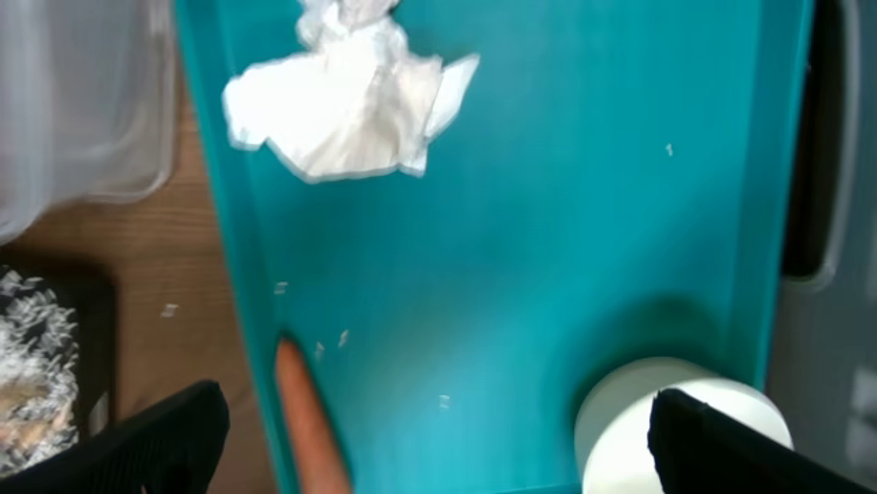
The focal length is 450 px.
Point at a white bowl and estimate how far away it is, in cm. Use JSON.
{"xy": [624, 442], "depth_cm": 23.7}
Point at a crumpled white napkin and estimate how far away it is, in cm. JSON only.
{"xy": [348, 106], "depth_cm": 20.1}
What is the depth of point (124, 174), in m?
0.222
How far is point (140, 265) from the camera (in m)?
0.248
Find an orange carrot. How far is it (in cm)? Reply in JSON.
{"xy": [309, 428], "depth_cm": 25.8}
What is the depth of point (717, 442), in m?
0.073
